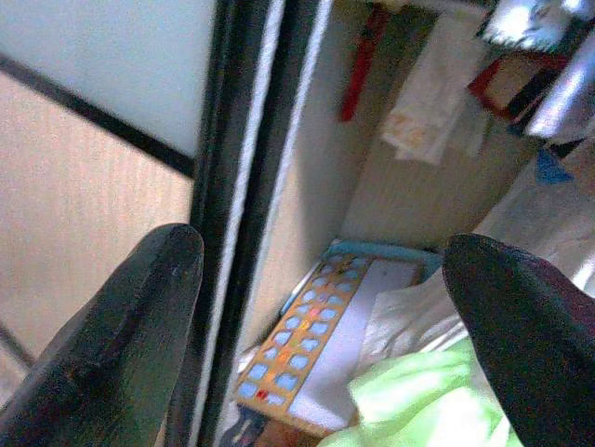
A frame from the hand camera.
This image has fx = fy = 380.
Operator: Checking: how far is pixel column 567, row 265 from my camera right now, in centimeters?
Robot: roughly 34.1cm
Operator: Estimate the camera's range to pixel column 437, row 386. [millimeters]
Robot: roughly 409mm
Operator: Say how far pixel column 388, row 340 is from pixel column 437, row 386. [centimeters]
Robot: roughly 17.2cm
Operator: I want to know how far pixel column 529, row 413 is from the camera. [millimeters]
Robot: roughly 69mm
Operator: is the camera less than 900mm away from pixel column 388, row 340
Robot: yep
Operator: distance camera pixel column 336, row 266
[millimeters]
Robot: roughly 772mm
